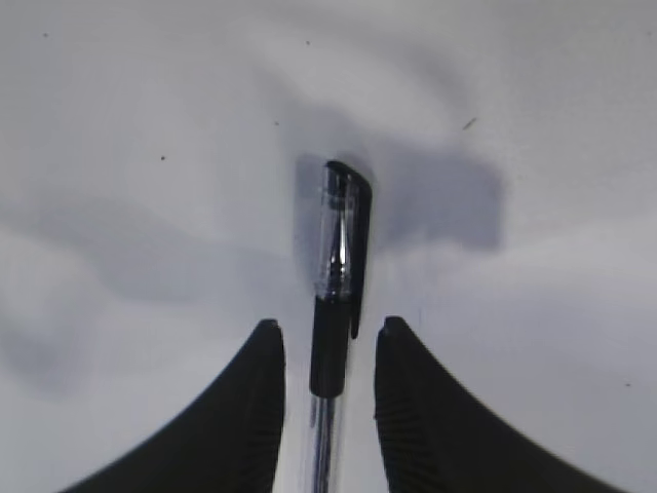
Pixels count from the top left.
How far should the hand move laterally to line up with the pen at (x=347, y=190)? right 0.006 m
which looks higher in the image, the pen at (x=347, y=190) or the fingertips the pen at (x=347, y=190)
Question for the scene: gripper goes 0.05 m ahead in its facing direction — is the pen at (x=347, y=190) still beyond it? nope
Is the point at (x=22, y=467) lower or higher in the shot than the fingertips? lower
